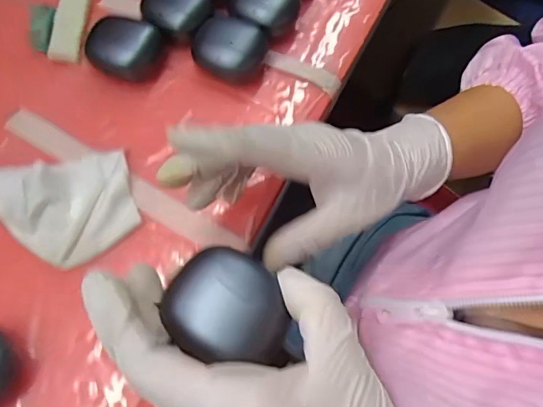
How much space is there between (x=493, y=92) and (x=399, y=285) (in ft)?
0.577

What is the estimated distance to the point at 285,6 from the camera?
13.69 inches

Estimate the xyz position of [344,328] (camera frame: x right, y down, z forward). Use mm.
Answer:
(30, 51, 173)

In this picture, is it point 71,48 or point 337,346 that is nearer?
point 337,346

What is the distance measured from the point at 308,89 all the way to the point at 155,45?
12.6 centimetres

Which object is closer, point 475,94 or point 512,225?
point 512,225

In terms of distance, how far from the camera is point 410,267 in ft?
0.747

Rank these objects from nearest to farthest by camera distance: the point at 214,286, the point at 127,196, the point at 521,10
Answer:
the point at 214,286 < the point at 127,196 < the point at 521,10

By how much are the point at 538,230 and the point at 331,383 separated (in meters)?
0.110

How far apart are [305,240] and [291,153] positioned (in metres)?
0.052

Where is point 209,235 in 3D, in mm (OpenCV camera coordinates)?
(-44, 22, 299)

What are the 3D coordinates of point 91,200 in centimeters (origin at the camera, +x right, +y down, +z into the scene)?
(-12.8, -0.2, 30.5)

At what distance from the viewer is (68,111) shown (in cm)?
32.8

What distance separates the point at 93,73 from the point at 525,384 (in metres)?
0.341

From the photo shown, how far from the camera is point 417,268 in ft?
0.728

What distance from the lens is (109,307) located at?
0.557ft

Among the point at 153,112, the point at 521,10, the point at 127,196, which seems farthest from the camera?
the point at 521,10

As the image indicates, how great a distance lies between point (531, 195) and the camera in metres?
0.190

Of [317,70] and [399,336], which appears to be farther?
[317,70]

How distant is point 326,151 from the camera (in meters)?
0.230

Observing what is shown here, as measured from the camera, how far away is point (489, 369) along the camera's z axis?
170 millimetres

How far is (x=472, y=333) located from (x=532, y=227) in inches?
2.12

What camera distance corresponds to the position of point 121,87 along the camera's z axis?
338 millimetres
